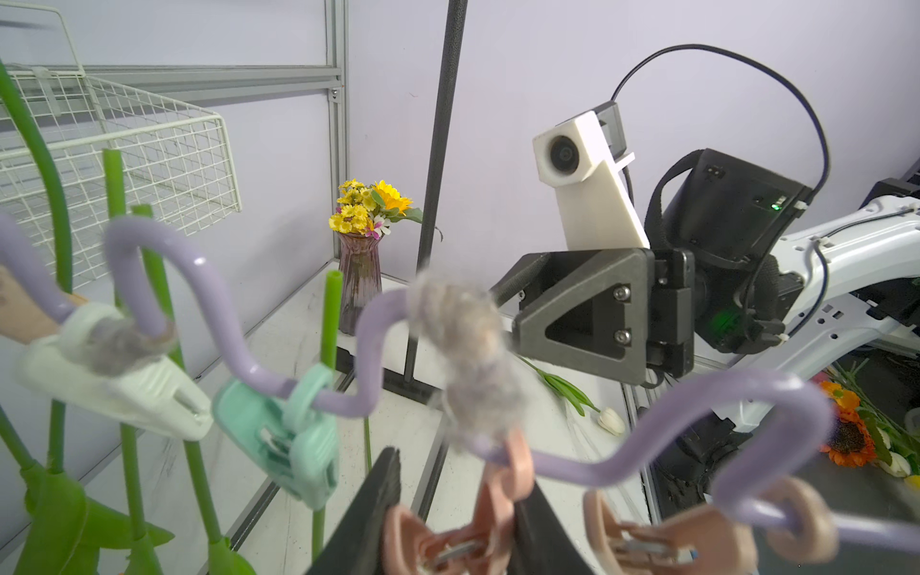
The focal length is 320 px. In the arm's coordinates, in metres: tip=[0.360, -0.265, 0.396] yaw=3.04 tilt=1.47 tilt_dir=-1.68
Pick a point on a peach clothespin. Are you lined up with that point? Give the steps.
Peach clothespin: at (474, 547)
Where the gripper would land, going straight down: (452, 466)
Gap right in the image ≈ 0.005 m
Gap up in the image ≈ -0.020 m
Image right, in the arm's axes = (cos(yaw), sin(yaw)) = (cos(3.04), sin(3.04)) = (-0.995, 0.101)
Image up, in the arm's axes = (-sin(yaw), cos(yaw)) = (-0.101, -0.995)
Move = gap right · image right + gap up · image up = 0.005 · (-0.995, 0.101) + (-0.020) · (-0.101, -0.995) = (-0.003, 0.020) m
New position = tip + move = (0.360, -0.265) + (-0.003, 0.020) = (0.357, -0.245) m
Length of the move = √((-0.003)² + 0.020²) = 0.02022 m
Lined up (within 0.02 m)? 0.02022 ≥ 0.02, so no
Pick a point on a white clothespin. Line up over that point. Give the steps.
White clothespin: at (151, 396)
Where the gripper would land, going straight down: (452, 466)
Gap right in the image ≈ -0.092 m
Gap up in the image ≈ 0.011 m
Image right, in the arm's axes = (cos(yaw), sin(yaw)) = (cos(3.04), sin(3.04)) = (-0.995, 0.101)
Image up, in the arm's axes = (-sin(yaw), cos(yaw)) = (-0.101, -0.995)
Move = gap right · image right + gap up · image up = -0.092 · (-0.995, 0.101) + 0.011 · (-0.101, -0.995) = (0.090, -0.020) m
New position = tip + move = (0.360, -0.265) + (0.090, -0.020) = (0.450, -0.285) m
Length of the move = √(0.090² + (-0.020)²) = 0.092 m
Already lined up (within 0.02 m)? 0.092 ≥ 0.02, so no
